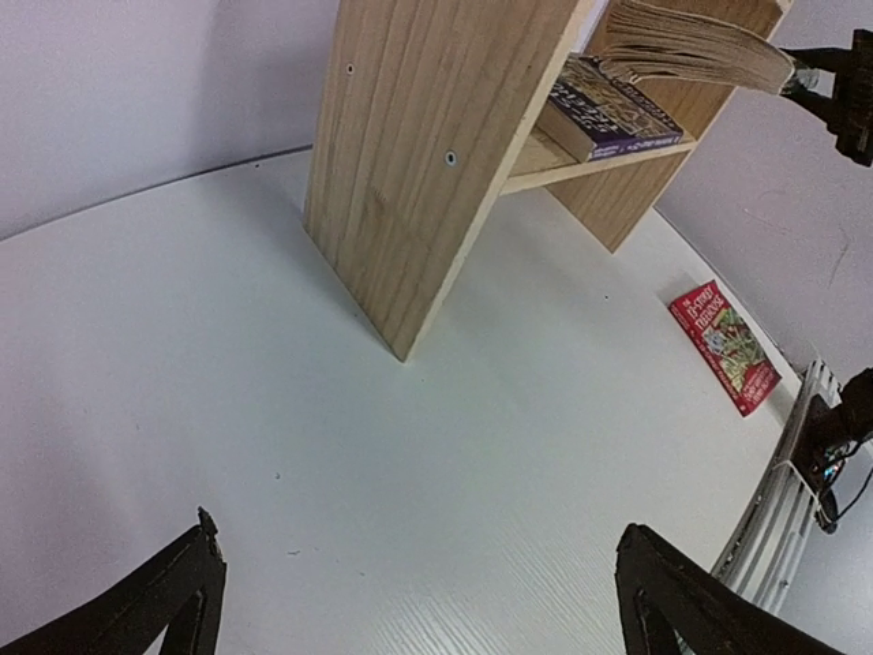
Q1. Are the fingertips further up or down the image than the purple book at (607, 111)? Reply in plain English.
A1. In the image, the fingertips appear further down.

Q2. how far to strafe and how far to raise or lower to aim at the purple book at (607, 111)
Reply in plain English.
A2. You'd go 15.8 cm right and 10.0 cm up.

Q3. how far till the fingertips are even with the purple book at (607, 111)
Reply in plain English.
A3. That'd be 33.6 cm.

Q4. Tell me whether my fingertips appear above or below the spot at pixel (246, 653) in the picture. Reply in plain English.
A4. The fingertips appear above the spot at pixel (246, 653) in the picture.

